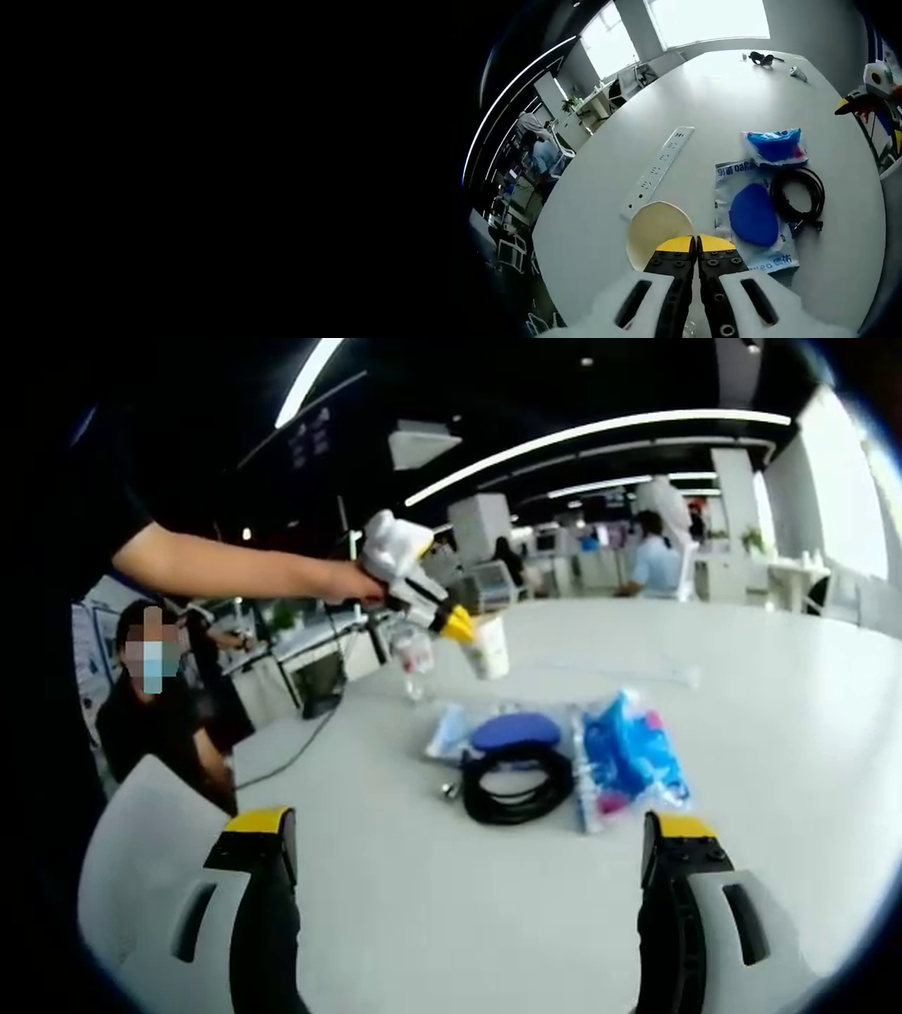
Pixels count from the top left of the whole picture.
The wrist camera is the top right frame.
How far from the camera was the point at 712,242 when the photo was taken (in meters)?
0.101

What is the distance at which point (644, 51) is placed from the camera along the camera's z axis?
2015mm

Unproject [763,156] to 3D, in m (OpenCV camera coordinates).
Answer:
(0.130, -0.031, 0.245)

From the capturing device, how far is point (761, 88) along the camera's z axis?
18.57 inches

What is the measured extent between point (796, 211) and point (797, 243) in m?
0.052

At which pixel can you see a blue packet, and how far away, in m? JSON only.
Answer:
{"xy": [774, 145], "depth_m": 0.249}

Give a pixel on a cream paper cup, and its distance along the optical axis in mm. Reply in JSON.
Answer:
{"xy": [655, 231], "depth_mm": 124}

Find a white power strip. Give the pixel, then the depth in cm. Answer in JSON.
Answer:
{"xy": [658, 167], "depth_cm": 35.2}

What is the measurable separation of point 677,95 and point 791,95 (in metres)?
0.483

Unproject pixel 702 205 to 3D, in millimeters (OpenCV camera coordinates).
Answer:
(21, 59, 263)

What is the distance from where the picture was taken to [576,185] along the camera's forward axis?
1.425ft

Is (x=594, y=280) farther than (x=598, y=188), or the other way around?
(x=598, y=188)

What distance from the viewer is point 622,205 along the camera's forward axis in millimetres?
316

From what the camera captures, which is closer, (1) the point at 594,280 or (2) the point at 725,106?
(1) the point at 594,280

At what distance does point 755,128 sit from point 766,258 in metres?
0.303

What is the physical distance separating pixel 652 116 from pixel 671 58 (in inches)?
43.67

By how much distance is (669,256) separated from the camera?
0.079m

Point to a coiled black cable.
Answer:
[798, 197]

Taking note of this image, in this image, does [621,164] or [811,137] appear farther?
[621,164]

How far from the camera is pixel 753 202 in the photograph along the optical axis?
8.91 inches

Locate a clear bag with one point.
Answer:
[726,193]

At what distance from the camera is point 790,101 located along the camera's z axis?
38.3 centimetres
